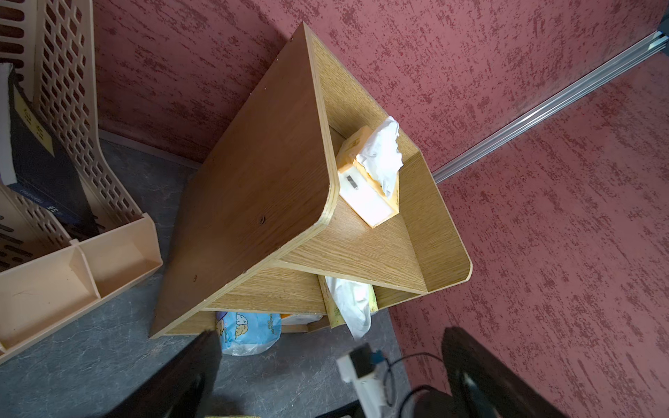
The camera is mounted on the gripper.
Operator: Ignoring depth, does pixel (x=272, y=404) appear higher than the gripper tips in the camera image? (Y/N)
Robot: N
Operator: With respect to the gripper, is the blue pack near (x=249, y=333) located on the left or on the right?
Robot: left
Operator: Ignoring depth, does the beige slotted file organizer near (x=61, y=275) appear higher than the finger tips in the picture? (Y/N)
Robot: Y
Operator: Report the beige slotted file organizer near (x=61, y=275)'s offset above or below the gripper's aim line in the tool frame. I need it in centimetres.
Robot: down 12
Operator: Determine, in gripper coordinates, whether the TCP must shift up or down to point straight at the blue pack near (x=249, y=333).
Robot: down
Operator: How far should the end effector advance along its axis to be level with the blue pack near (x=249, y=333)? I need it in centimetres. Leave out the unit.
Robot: 21
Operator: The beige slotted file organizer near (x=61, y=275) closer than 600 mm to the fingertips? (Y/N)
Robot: Y
